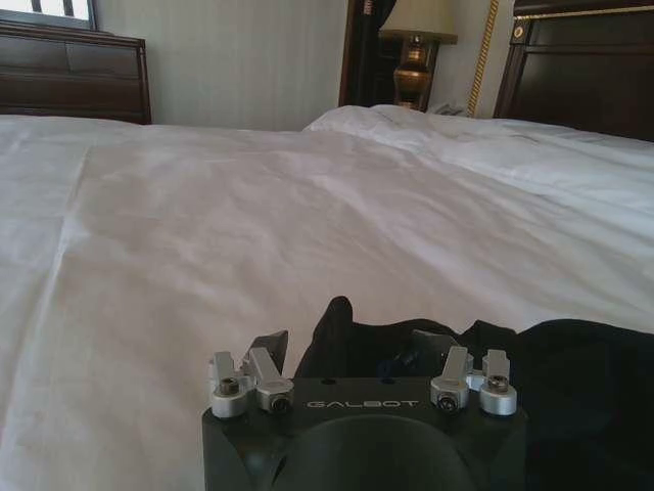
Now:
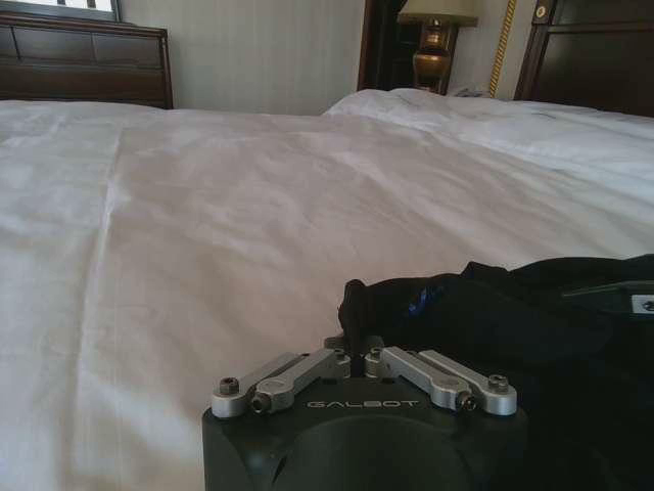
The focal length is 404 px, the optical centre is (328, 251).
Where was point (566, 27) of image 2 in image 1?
[543, 47]
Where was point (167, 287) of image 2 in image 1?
[117, 351]
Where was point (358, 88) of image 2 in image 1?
[339, 103]
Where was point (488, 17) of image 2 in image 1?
[468, 35]
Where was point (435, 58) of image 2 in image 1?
[416, 74]
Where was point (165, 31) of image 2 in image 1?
[142, 41]
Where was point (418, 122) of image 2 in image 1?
[399, 141]
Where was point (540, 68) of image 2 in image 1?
[518, 86]
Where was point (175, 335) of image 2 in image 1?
[120, 418]
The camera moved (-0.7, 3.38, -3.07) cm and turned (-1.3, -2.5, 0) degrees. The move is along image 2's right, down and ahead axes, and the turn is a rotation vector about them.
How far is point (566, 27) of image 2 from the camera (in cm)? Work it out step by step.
Match in image 1: (543, 47)
Lens distortion: small
With the camera's turn undone = (543, 47) rotated by (1.3, 2.5, 0) degrees = (569, 30)
Parallax in x = 569 - 566 = 3 px, too small to triangulate
Estimated depth: about 172.1 cm
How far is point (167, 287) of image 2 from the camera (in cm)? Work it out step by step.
Match in image 1: (117, 351)
Lens distortion: small
With the camera's turn undone = (117, 351) rotated by (1.3, 2.5, 0) degrees = (140, 339)
Parallax in y = 339 - 287 = 52 px
Pixels from centre = 339 - 251 = 88 px
Depth = (focal length * move down - pixels from centre * move ahead) / parallax = (404 * 3.38 - 88 * (-3.07)) / 52 = (1365.52 - (-270.16)) / 52 = 1635.68 / 52 = 31.5 cm
